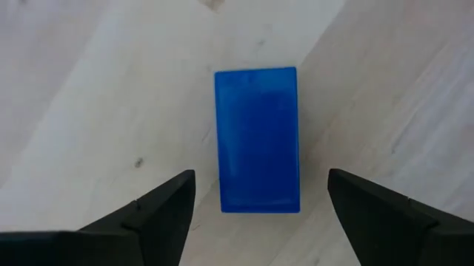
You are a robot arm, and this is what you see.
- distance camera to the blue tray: 0.099 m
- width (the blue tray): 0.033 m
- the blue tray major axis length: 0.061 m
